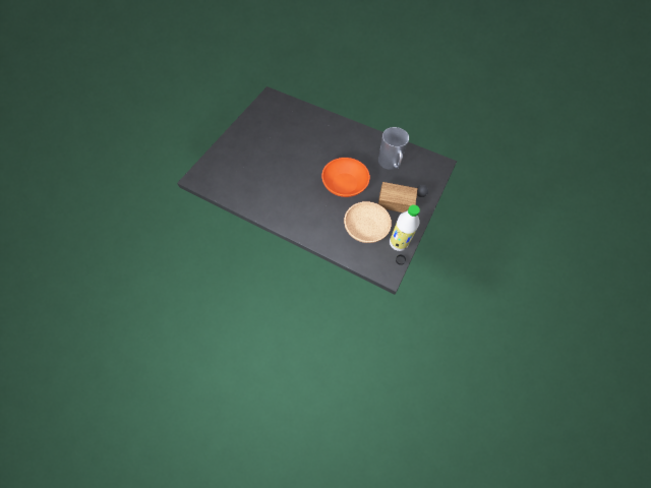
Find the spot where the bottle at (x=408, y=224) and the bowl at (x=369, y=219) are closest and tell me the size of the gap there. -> 1 cm.
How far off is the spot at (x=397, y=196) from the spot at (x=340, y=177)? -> 22 cm.
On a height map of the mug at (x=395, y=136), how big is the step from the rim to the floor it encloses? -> 12 cm.
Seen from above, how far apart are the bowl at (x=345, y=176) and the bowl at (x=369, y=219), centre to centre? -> 19 cm.
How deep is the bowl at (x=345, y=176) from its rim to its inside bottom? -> 4 cm.
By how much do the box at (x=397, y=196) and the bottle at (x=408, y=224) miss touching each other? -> 9 cm.
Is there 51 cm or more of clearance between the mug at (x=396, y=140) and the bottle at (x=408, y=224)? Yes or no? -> No.
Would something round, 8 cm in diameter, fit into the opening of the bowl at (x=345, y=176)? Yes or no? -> Yes.
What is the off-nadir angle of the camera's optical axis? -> 27°.
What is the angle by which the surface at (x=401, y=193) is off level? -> 0°.
